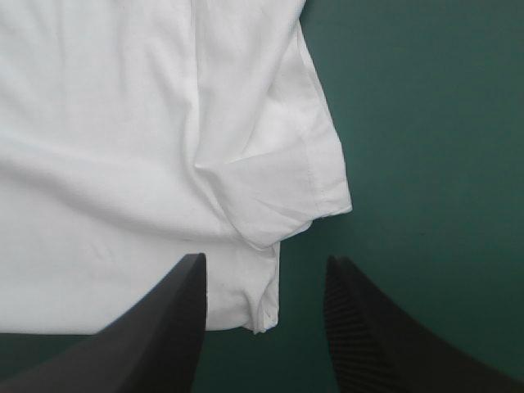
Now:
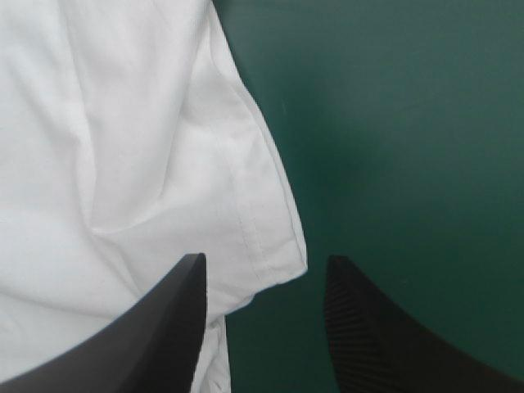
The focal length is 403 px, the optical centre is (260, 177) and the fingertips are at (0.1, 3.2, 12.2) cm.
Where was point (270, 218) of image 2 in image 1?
[328, 163]
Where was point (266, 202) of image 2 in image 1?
[325, 152]
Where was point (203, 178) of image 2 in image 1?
[277, 138]
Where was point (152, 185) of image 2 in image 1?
[242, 137]
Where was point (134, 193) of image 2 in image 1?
[230, 140]
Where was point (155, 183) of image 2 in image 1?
[244, 137]
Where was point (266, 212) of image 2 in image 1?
[325, 159]
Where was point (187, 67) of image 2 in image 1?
[280, 55]
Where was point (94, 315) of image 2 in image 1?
[181, 239]
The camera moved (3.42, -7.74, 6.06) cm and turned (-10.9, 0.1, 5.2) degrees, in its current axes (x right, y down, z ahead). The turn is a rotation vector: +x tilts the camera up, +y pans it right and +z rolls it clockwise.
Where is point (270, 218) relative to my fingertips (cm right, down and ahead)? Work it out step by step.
In image 1: (328, 163)
Lens distortion: small
With the camera's turn undone = (328, 163) rotated by (10.9, -0.1, -5.2) degrees = (324, 79)
Shift in y = 79 − 218 = -139 px
Pixels from centre = 79 − 177 = -98 px
Depth = (focal length × move down − pixels from centre × move ahead) / shift = (403 × (-7.74) − (-98) × 6.06) / (-139) = (-3119.22 − (-593.88)) / (-139) = -2525.34 / (-139) = 18.2 cm
Right of the camera = (x − centre x) × depth / focal length = (270 − 260) × 18.2 / 403 = 0.5 cm
Down from the camera = (y − centre y) × depth / focal length = (218 − 177) × 18.2 / 403 = 1.9 cm
Offset = (right, down, depth) − fingertips = (0.5, 1.9, 18.2) − (0.1, 3.2, 12.2) = (0.4, -1.3, 6.0) cm
Would the fingertips close on that exact spot? no
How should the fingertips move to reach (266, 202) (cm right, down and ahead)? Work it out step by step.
In image 1: (325, 152)
Lens distortion: small
With the camera's turn undone = (325, 152) rotated by (10.9, -0.1, -5.2) degrees = (320, 67)
Shift in y = 67 − 202 = -135 px
Pixels from centre = 67 − 177 = -110 px
Depth = (focal length × move down − pixels from centre × move ahead) / shift = (403 × (-7.74) − (-110) × 6.06) / (-135) = (-3119.22 − (-666.6)) / (-135) = -2452.62 / (-135) = 18.2 cm
Right of the camera = (x − centre x) × depth / focal length = (266 − 260) × 18.2 / 403 = 0.3 cm
Down from the camera = (y − centre y) × depth / focal length = (202 − 177) × 18.2 / 403 = 1.1 cm
Offset = (right, down, depth) − fingertips = (0.3, 1.1, 18.2) − (0.1, 3.2, 12.2) = (0.2, -2.1, 6.0) cm
Would the fingertips close on that exact spot? no
